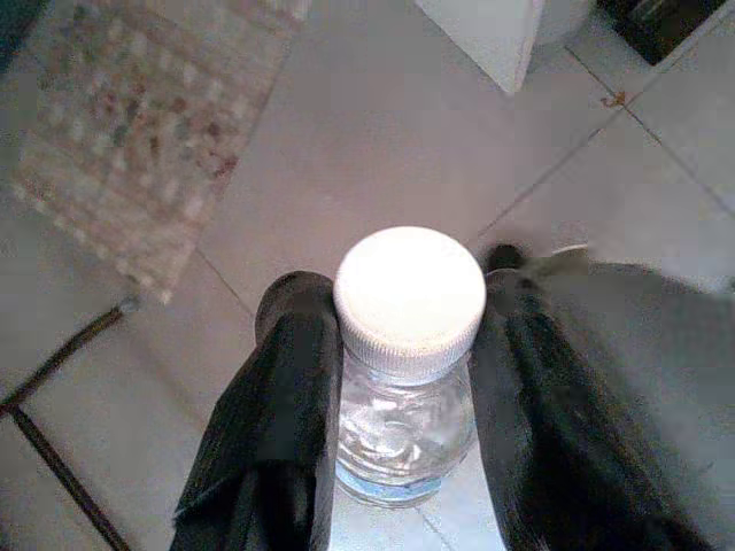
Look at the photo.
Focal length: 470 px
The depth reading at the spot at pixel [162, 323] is 78.3 centimeters.
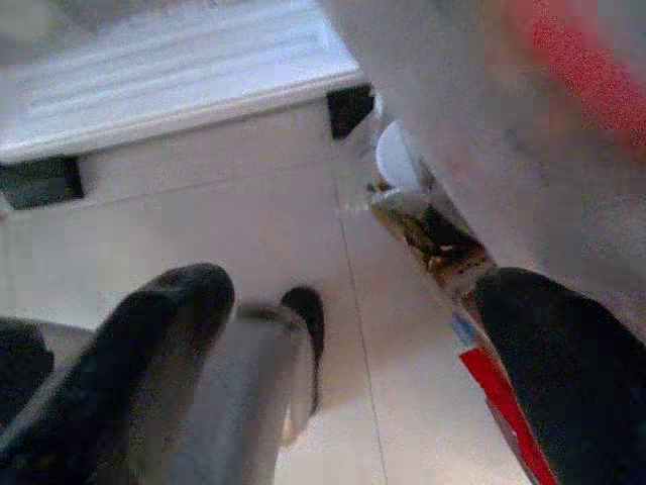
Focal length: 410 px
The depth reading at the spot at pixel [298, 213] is 62.5 centimeters.
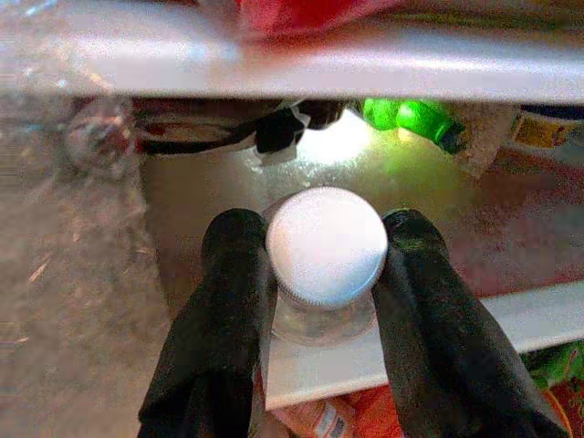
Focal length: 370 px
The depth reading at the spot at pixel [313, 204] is 9.0 centimeters.
